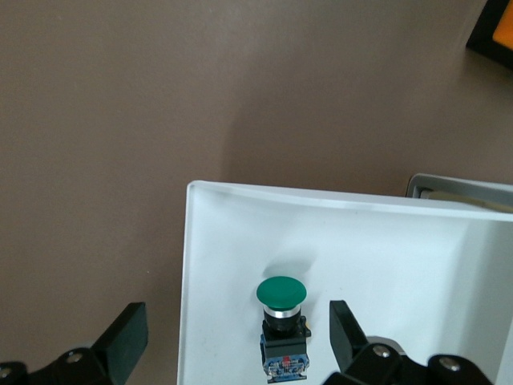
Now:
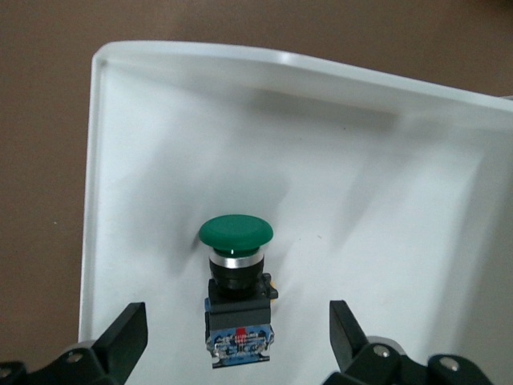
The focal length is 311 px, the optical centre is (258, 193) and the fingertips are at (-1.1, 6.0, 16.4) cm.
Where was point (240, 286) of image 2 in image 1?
[285, 329]
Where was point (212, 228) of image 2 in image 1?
[264, 289]
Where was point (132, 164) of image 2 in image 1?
[211, 246]
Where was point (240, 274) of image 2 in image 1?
[284, 321]
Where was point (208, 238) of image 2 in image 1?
[262, 297]
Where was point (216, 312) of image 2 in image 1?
[269, 346]
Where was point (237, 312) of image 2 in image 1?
[284, 346]
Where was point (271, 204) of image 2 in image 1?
[304, 269]
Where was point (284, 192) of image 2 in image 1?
[314, 260]
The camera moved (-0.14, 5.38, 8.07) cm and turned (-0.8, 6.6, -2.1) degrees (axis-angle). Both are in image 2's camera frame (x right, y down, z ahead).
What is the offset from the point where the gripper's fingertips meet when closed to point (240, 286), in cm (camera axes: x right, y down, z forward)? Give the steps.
Same point in image 1: (285, 329)
Lens distortion: small
Corrected for the turn = (285, 329) rotated by (0.8, -6.6, 2.1) degrees = (244, 324)
Parallax in y = 324 - 286 = 38 px
Pixels from centre = 324 - 193 = 131 px
Depth = (focal length · move down - pixels from centre · move ahead) / parallax = (311 · 5.38 - 131 · 8.07) / 38 = (1673.18 - 1057.17) / 38 = 616.01 / 38 = 16.2 cm
Right of the camera = (x - centre x) · depth / focal length = (240 - 258) · 16.2 / 311 = -0.9 cm
Down from the camera = (y - centre y) · depth / focal length = (286 - 193) · 16.2 / 311 = 4.8 cm
Offset = (right, down, depth) - fingertips = (-0.9, 4.8, 16.2) - (-1.1, 6.0, 16.4) = (0.2, -1.2, -0.2) cm
If I closed now, would that point be between the fingertips? maybe
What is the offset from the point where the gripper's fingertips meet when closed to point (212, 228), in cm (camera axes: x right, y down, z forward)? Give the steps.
Same point in image 1: (264, 289)
Lens distortion: small
Corrected for the turn = (264, 289) rotated by (0.8, -6.6, 2.1) degrees = (225, 284)
Parallax in y = 284 - 228 = 56 px
Pixels from centre = 284 - 193 = 91 px
Depth = (focal length · move down - pixels from centre · move ahead) / parallax = (311 · 5.38 - 91 · 8.07) / 56 = (1673.18 - 734.37) / 56 = 938.81 / 56 = 16.8 cm
Right of the camera = (x - centre x) · depth / focal length = (212 - 258) · 16.8 / 311 = -2.5 cm
Down from the camera = (y - centre y) · depth / focal length = (228 - 193) · 16.8 / 311 = 1.9 cm
Offset = (right, down, depth) - fingertips = (-2.5, 1.9, 16.8) - (-1.1, 6.0, 16.4) = (-1.4, -4.1, 0.4) cm
If I closed now, would that point be between the fingertips? no
